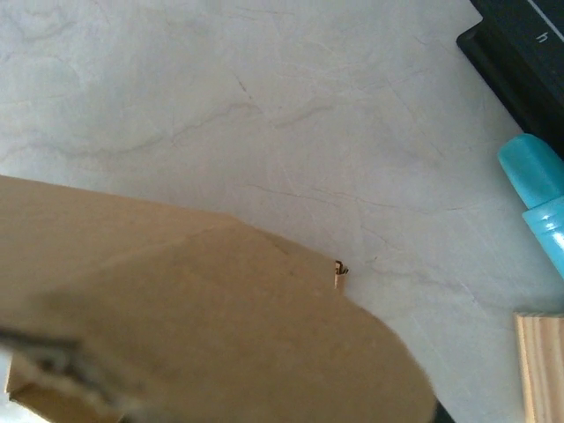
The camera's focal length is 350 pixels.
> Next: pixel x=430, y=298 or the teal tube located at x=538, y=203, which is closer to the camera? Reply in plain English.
The closer one is the teal tube located at x=538, y=203.
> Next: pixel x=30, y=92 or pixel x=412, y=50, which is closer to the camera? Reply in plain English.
The closer one is pixel x=412, y=50.
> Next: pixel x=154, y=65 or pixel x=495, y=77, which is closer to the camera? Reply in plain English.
The closer one is pixel x=495, y=77.
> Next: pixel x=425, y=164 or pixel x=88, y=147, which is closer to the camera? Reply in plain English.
The closer one is pixel x=425, y=164.
